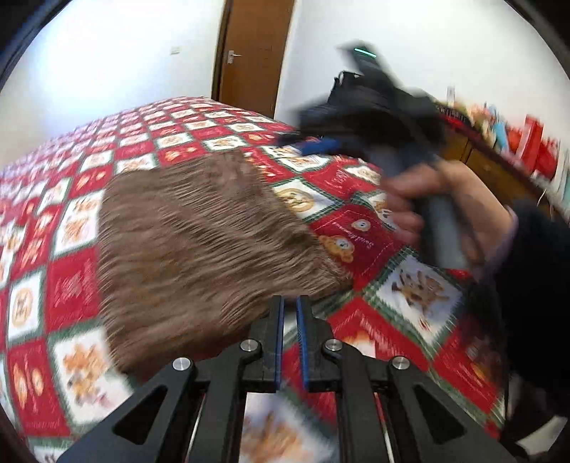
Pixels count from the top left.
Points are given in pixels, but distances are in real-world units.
Measure the spot at (183, 118) to the spot at (155, 165), straight line.
0.35 m
From the camera's point of view, is the spot at (270, 60) or the spot at (183, 118) farther away?
the spot at (270, 60)
camera distance: the spot at (355, 271) less than the spot at (331, 63)?
yes
